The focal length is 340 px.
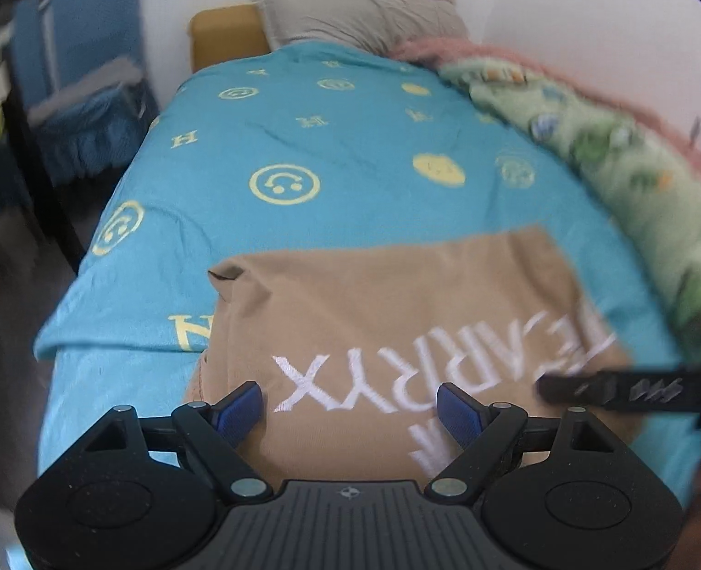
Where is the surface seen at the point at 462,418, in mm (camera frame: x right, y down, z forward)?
(40, 47, 111)

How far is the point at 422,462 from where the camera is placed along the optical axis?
0.139 m

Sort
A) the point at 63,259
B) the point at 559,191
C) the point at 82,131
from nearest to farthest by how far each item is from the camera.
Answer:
1. the point at 559,191
2. the point at 82,131
3. the point at 63,259

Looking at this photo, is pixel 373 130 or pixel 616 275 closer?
pixel 616 275

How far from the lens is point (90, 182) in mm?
976

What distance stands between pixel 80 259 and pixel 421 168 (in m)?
0.827

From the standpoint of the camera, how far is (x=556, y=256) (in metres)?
0.244

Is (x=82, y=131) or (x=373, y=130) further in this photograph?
(x=82, y=131)

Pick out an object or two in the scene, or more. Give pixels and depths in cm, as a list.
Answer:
- tan shirt (393,307): 20.4 cm

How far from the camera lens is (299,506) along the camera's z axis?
0.171ft

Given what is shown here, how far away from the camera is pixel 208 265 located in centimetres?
27.1

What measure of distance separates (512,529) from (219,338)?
18.1cm

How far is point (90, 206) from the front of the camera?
92.9cm

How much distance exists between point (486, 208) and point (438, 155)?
0.399 feet

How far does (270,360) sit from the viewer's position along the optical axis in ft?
0.557

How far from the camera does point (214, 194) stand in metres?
0.338

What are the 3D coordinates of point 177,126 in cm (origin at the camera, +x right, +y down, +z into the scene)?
(-28.5, -26.8, 47.4)

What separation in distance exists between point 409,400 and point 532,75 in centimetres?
81.2
